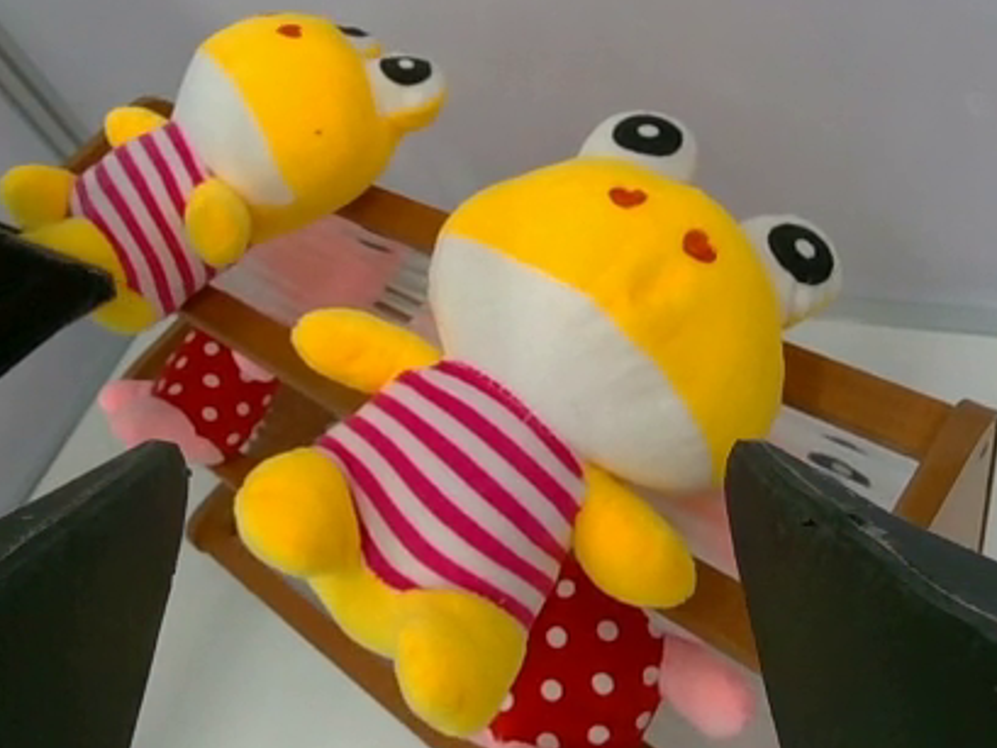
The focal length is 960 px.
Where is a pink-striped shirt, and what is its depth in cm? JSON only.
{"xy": [469, 493], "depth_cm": 27.1}
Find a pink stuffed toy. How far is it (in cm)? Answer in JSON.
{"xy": [566, 734], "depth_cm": 36.0}
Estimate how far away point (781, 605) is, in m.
0.124
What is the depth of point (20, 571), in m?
0.094
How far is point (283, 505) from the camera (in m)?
0.264
